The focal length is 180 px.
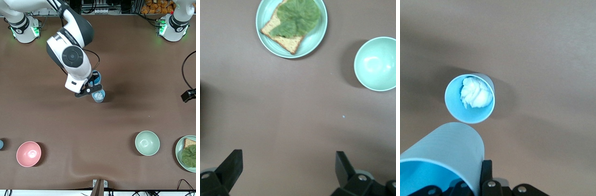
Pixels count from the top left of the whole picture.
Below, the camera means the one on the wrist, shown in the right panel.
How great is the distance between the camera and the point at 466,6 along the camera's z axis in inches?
12.30

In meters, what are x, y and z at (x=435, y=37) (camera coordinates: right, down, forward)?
(-0.114, -0.109, 0.332)

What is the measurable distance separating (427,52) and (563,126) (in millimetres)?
296

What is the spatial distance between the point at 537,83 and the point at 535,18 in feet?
0.362

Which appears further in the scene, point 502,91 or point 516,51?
point 502,91

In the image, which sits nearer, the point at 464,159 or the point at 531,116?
the point at 464,159

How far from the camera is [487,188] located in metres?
0.112

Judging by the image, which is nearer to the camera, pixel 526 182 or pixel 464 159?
pixel 464 159

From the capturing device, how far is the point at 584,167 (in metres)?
0.376

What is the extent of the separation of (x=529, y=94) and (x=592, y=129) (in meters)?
0.139

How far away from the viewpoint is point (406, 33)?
33.5 centimetres

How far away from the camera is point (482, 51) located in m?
0.331

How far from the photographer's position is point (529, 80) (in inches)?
13.29

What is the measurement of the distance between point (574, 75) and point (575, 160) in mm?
176

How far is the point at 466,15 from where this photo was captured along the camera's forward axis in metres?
0.317

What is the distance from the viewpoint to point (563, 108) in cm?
34.6

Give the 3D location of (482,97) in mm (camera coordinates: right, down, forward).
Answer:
(-26, -1, 299)

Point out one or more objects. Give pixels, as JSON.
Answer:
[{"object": "blue cup", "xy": [427, 165]}]
